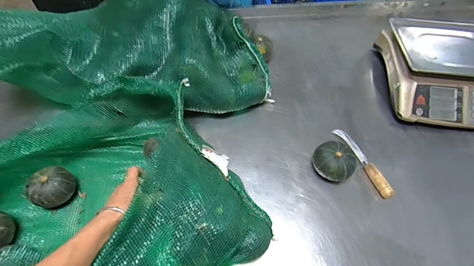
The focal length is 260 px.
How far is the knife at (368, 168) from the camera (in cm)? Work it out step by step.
Opposite edges: (337, 129), (390, 196)
Physical size across the view ≈ 21.1 cm
Size in the image = √((390 − 337)² + (196 − 129)²) = 85 px
Distance = focal length × physical size ÷ size in the image = 260 × 21.1 ÷ 85 = 64.5 cm
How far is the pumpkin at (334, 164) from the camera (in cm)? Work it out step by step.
Opposite edges: (311, 161), (357, 161)
Physical size across the view ≈ 10.6 cm
Size in the image = 357 − 311 = 46 px
Distance = focal length × physical size ÷ size in the image = 260 × 10.6 ÷ 46 = 59.9 cm
